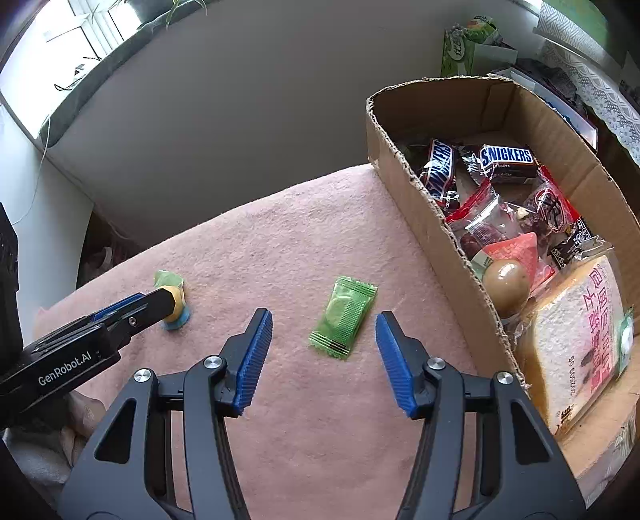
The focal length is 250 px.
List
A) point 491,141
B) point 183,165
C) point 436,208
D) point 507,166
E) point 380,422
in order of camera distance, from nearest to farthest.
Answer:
point 436,208, point 380,422, point 507,166, point 491,141, point 183,165

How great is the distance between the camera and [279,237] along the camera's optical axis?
6.90 inches

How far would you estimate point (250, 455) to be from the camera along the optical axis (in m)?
0.114

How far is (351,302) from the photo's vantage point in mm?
144

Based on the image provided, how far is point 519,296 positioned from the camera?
8.6 cm

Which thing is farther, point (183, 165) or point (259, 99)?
point (183, 165)

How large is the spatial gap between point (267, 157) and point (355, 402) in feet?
2.203

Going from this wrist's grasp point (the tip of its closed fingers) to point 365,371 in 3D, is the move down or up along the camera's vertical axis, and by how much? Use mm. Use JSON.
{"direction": "down", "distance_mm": 32}

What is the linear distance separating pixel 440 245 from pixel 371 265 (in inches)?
2.23

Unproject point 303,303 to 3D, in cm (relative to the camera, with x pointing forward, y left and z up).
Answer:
(15.2, 1.2, -3.2)

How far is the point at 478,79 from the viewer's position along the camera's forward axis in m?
0.135

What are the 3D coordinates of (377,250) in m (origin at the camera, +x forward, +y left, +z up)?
(0.159, -0.037, 0.002)

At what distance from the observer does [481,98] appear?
151mm

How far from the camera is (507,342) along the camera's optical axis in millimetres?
66

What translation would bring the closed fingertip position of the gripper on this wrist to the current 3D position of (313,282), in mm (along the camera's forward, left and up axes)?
(28, 6, 17)

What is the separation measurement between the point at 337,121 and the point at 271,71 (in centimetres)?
24.5

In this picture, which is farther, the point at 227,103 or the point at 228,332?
the point at 227,103

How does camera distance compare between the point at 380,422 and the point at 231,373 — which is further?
the point at 380,422

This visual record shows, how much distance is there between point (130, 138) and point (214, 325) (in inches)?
23.18

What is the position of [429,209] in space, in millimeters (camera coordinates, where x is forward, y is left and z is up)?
(98, -46, 19)

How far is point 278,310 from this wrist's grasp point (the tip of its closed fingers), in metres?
0.037

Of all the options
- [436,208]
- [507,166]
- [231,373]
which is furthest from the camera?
[507,166]

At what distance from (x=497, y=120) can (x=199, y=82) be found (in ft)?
1.816

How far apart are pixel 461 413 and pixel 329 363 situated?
0.305 feet

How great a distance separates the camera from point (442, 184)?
0.473 feet

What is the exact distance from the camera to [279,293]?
15.8cm

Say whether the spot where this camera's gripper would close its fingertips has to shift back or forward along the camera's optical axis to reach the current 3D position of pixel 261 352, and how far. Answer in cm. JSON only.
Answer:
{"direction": "back", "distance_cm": 3.4}
